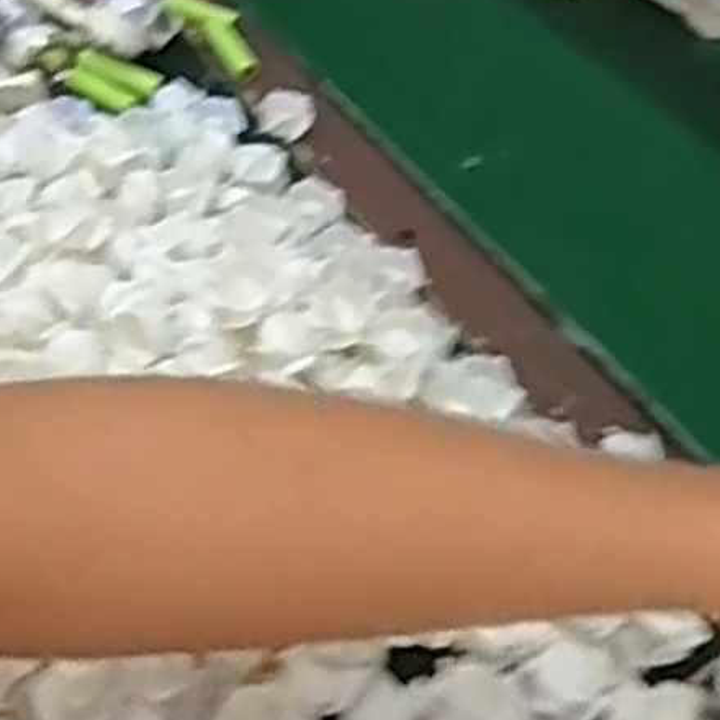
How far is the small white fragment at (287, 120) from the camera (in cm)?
70.8
